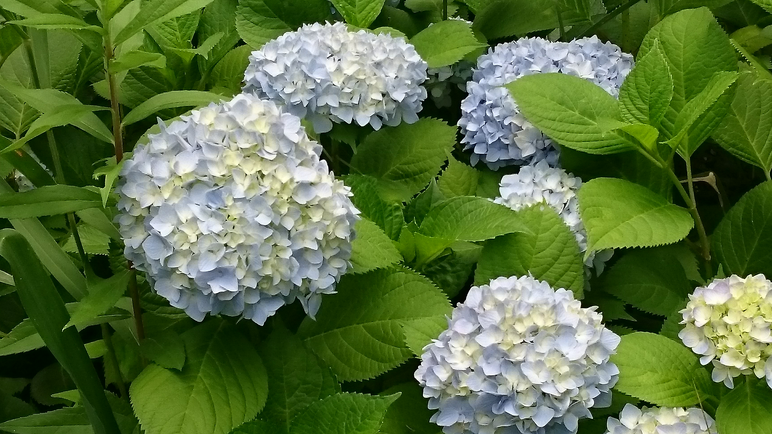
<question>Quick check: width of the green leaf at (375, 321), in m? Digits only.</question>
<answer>0.078</answer>
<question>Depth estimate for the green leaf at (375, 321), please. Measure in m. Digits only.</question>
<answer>0.721</answer>
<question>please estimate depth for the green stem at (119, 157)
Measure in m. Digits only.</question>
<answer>0.660</answer>
